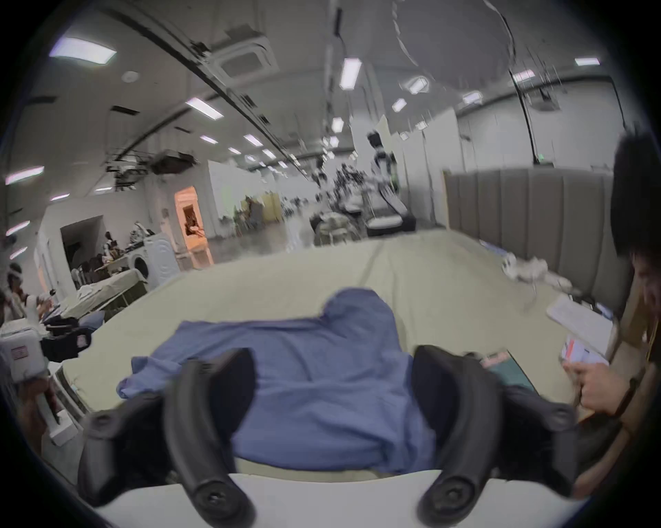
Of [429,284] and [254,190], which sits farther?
[254,190]

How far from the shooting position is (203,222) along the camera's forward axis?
6.571 metres

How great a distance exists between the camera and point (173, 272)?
2.393 m

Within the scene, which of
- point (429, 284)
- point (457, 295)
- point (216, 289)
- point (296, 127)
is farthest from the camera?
point (296, 127)

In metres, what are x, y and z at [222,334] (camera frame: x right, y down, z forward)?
(-0.286, 0.188, 0.451)

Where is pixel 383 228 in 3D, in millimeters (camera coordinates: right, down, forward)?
(701, -482, 2530)

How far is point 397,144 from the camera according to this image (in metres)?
3.908

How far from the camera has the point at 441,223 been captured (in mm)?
2996

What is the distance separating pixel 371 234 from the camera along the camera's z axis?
2.675 metres

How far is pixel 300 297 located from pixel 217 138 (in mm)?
9414

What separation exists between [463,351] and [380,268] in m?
0.467

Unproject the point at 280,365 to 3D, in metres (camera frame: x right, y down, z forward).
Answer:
(-0.096, 0.194, 0.336)

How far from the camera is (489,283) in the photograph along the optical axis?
45.9cm

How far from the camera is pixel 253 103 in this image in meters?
5.664

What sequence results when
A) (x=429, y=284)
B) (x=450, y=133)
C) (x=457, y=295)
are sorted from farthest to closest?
1. (x=450, y=133)
2. (x=429, y=284)
3. (x=457, y=295)

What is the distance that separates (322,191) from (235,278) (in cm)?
338.5

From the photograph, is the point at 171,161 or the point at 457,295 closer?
the point at 457,295

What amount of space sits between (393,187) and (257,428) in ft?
9.356

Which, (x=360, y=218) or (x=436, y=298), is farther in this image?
(x=360, y=218)

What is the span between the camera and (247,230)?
706.8cm

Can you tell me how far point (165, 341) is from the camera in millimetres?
420

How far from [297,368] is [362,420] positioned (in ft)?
0.525

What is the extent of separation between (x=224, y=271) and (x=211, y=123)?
8.815 m
